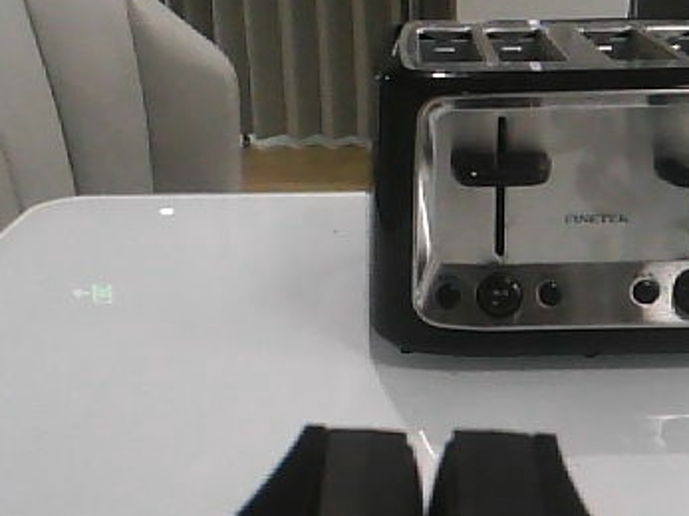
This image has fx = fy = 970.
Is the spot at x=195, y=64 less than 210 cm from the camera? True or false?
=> True.
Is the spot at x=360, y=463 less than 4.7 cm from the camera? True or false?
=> False.
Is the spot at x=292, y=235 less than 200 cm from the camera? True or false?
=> True.
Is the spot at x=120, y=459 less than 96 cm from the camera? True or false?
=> True.
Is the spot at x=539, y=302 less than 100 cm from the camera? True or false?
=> True.
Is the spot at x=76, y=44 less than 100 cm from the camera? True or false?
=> False.
